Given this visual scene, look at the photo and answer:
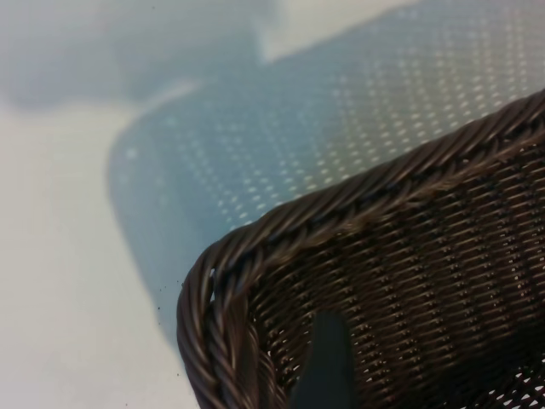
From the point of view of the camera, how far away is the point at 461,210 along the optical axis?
0.905ft

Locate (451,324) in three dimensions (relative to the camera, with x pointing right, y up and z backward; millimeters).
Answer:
(114, -86, -291)

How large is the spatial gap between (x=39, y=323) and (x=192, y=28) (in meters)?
0.192

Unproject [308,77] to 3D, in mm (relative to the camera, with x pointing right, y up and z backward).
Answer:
(18, 68, -258)

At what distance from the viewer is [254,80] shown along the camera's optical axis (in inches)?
9.96

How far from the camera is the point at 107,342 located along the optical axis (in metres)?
0.271

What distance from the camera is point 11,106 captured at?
0.768 feet

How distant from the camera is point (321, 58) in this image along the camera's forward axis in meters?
0.257

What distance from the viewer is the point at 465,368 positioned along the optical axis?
0.300 meters

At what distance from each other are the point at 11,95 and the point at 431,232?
0.822ft

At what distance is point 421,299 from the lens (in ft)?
0.932

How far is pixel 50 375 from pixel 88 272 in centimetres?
7.0

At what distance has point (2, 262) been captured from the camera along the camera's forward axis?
0.830 feet

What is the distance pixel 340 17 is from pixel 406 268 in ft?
0.515

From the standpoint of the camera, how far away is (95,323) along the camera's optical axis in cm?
26.7

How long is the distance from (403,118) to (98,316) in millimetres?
221

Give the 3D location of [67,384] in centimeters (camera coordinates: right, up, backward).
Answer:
(-12.9, -11.7, -27.2)

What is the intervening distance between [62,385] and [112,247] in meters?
0.094
